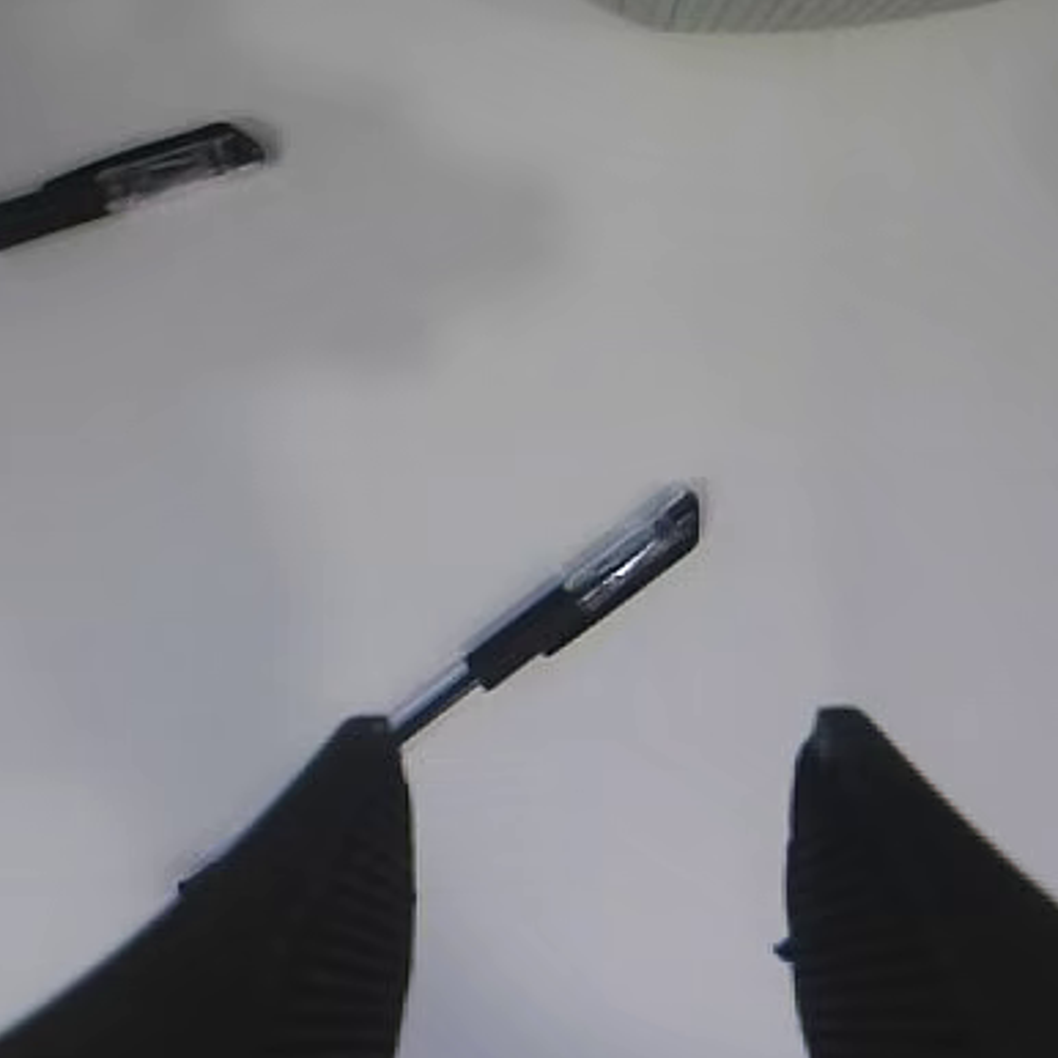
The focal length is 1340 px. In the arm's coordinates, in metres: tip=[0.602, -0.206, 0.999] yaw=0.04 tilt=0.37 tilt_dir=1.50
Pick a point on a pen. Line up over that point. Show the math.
Pen: at (149, 171)
Spot straight below the gripper: (541, 523)
Gap right in the picture ≈ -0.094 m
Gap up in the picture ≈ 0.086 m
Picture right, in the arm's axes = (cos(yaw), sin(yaw)) = (cos(0.04), sin(0.04)) = (0.999, 0.040)
Picture up, in the arm's axes = (-sin(yaw), cos(yaw)) = (-0.040, 0.999)
Move = gap right × picture right + gap up × picture up = -0.094 × (0.999, 0.040) + 0.086 × (-0.040, 0.999) = (-0.097, 0.082) m
Target = tip + move = (0.602, -0.206) + (-0.097, 0.082) = (0.505, -0.124) m
Length of the move = √((-0.097)² + 0.082²) = 0.127 m
Lined up before moving (within 0.02 m)? 0.127 ≥ 0.02, so no
